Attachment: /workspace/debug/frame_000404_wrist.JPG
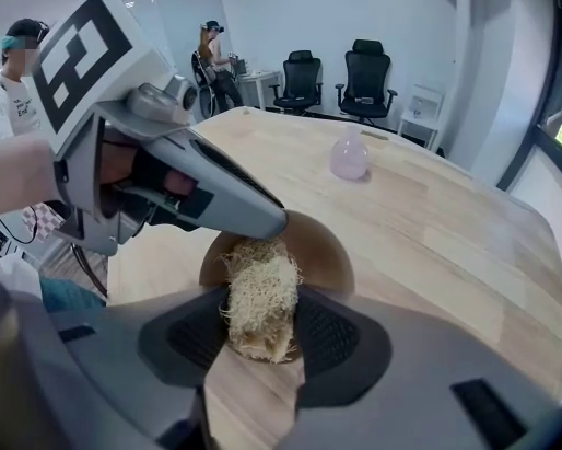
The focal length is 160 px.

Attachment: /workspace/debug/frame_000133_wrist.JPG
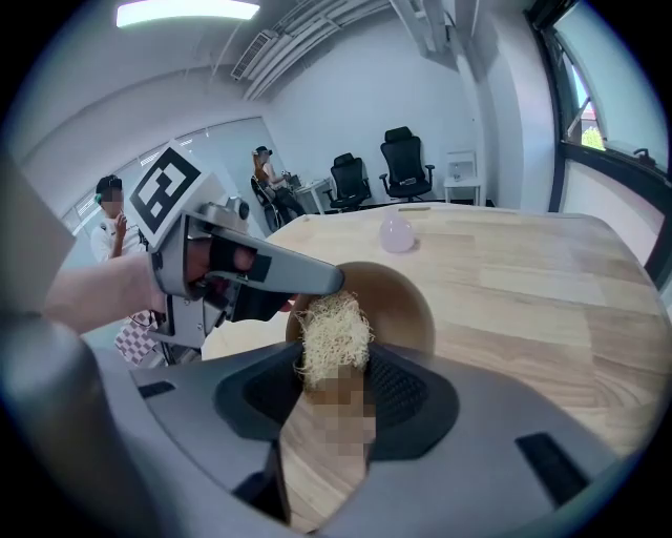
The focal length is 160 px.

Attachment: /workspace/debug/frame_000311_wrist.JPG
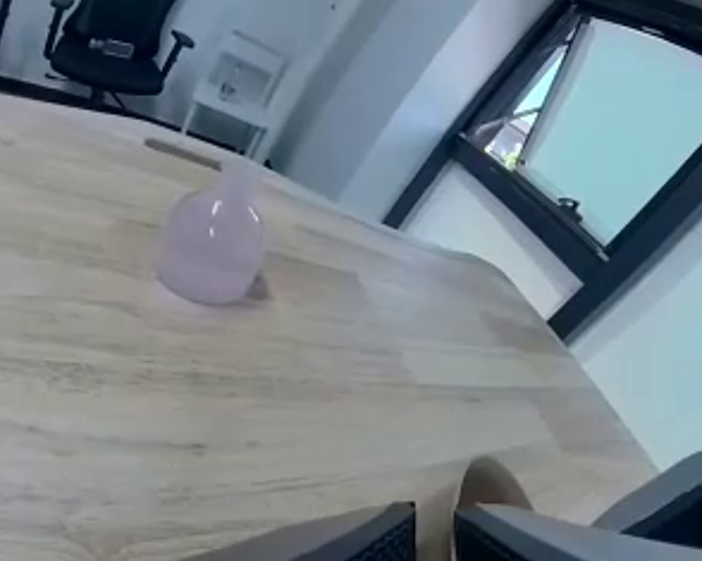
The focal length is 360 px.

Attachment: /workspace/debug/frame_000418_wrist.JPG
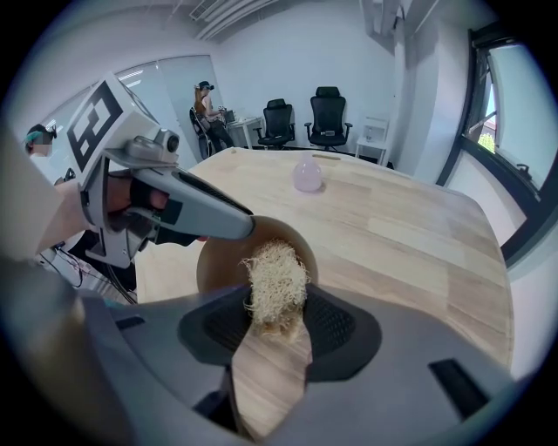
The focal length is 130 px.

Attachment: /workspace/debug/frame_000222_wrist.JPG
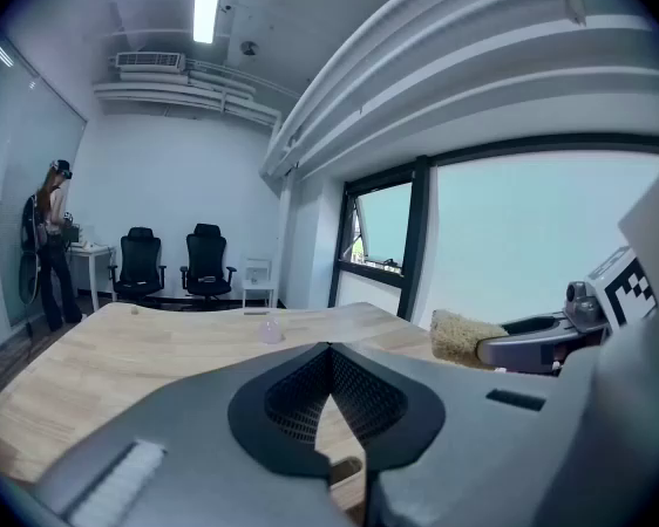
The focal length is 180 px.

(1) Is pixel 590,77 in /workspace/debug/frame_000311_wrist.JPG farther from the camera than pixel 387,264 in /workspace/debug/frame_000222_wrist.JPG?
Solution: No.
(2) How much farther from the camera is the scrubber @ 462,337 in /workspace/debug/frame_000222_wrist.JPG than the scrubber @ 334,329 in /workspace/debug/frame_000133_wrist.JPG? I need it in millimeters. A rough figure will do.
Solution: 61 mm.
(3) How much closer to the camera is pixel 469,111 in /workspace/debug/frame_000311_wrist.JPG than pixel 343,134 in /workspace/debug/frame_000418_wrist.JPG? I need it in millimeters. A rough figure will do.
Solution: 331 mm.
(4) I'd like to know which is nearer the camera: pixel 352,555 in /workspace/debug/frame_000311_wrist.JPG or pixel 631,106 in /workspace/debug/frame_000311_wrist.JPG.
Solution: Pixel 352,555 in /workspace/debug/frame_000311_wrist.JPG.
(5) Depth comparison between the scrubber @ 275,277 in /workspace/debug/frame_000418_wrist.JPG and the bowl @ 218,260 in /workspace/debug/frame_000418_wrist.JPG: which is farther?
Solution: The bowl.
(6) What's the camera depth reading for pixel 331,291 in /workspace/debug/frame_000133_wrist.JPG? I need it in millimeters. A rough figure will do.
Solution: 129 mm.
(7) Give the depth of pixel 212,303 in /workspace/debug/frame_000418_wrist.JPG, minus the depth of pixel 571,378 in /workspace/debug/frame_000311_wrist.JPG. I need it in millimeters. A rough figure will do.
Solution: -481 mm.
